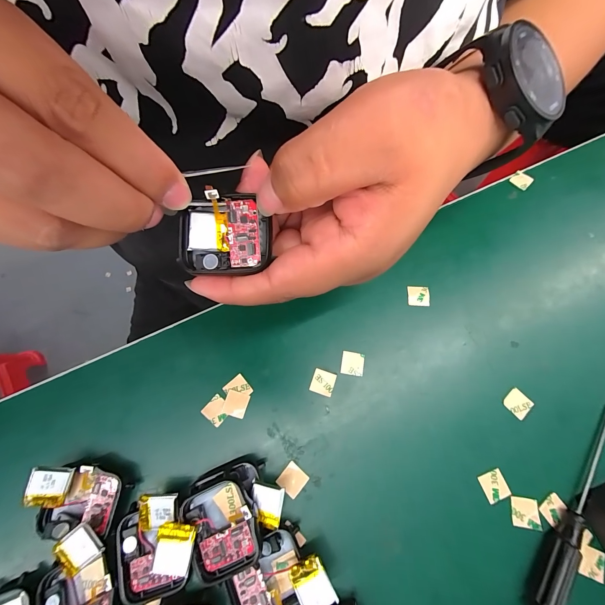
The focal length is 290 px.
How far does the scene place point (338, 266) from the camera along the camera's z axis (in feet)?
0.38

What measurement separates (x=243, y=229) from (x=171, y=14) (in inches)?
3.58

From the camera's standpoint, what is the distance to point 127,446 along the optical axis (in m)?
0.19

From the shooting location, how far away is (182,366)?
20.1 cm

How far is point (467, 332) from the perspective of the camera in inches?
8.32

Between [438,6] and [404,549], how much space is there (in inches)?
10.91

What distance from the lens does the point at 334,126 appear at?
9.4 centimetres

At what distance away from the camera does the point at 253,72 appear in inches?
5.43

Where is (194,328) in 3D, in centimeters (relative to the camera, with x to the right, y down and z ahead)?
(-7.8, 1.9, 21.0)

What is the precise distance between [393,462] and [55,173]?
0.714ft

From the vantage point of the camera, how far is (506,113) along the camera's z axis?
4.75 inches

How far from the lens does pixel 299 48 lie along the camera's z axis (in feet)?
0.42

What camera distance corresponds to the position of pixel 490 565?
167 millimetres

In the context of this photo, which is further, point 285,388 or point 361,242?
point 285,388

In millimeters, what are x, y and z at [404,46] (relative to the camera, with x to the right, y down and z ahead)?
(47, -119, 133)

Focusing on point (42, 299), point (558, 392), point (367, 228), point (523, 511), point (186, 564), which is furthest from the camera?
point (42, 299)

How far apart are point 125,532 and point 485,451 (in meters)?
0.22

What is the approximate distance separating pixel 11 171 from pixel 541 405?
0.936ft

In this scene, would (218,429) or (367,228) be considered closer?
(367,228)

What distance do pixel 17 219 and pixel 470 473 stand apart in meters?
0.26

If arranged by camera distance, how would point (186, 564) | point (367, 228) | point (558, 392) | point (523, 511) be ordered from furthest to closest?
point (558, 392) > point (523, 511) > point (186, 564) > point (367, 228)

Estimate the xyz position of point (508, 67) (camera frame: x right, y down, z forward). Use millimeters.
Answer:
(82, -93, 113)

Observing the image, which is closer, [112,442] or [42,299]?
[112,442]
